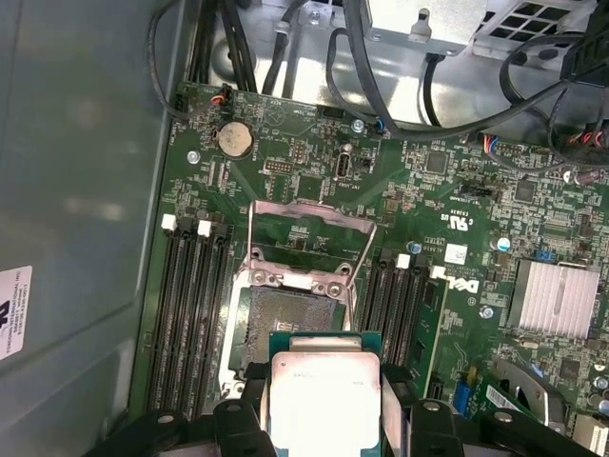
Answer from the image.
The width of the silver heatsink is 4.6 centimeters.
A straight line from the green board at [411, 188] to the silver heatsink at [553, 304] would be 11.0 centimeters long.
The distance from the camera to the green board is 23.3 centimeters.
